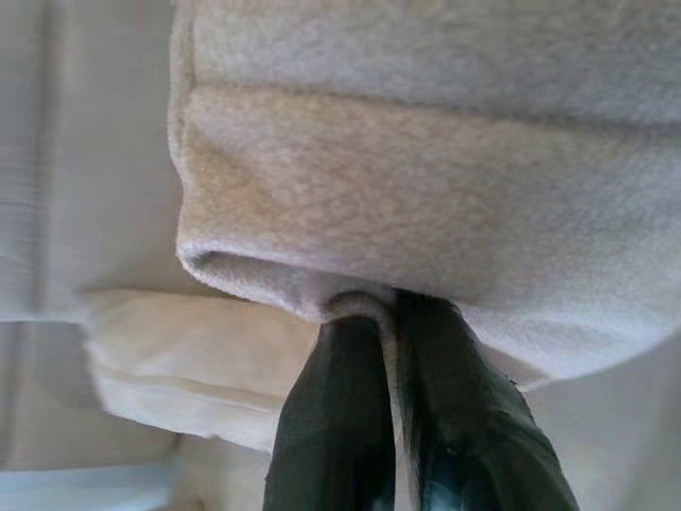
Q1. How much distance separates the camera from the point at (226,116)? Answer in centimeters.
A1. Approximately 6.2 cm

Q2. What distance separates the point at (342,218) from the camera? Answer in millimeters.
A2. Approximately 63 mm

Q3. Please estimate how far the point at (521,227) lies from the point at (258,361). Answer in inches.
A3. Approximately 24.1 in

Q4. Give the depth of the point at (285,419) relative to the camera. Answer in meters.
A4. Approximately 0.064 m

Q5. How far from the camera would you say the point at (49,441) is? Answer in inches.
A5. Approximately 39.8 in

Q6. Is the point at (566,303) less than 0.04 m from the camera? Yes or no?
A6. No

